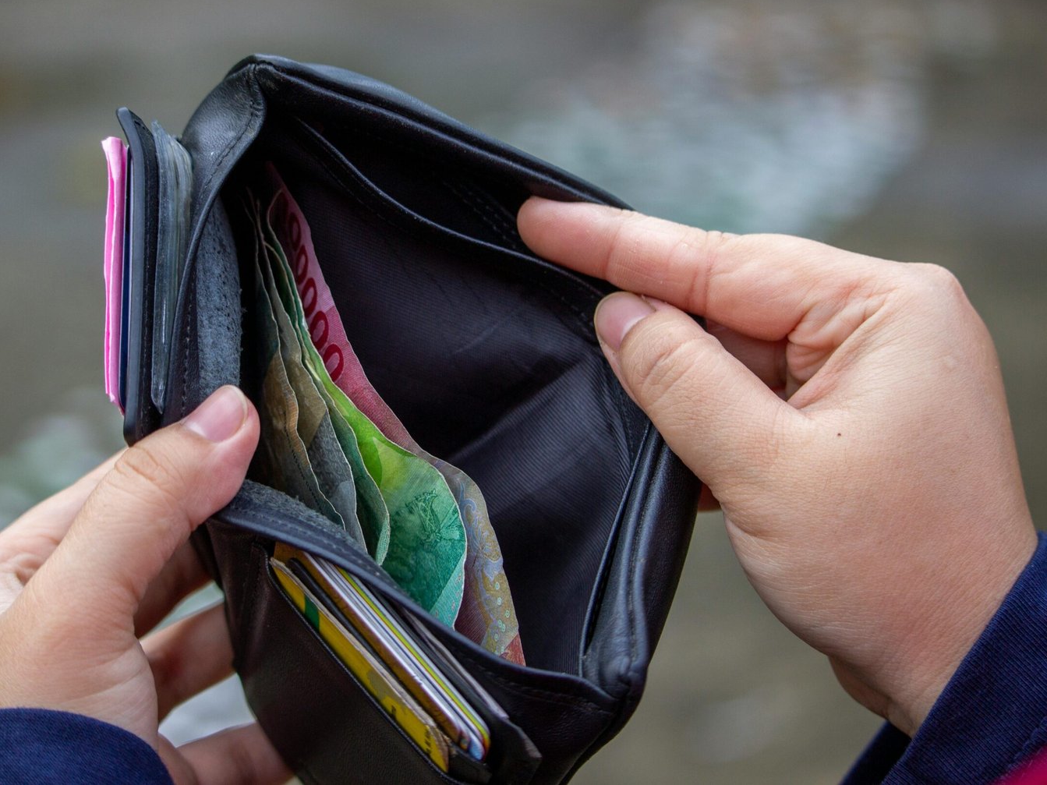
Question: Quick one: depth of the green banknote at pixel (400, 486)?
Answer: 22.8 cm.

Question: Can you measure the green banknote at pixel (400, 486) to the banknote at pixel (348, 375)?
Answer: 2.5 cm.

Question: How far off is the pink card from whoever took this picture?
Answer: 20.0 cm.

Question: Estimate depth: the banknote at pixel (348, 375).
Answer: 23.5 cm.

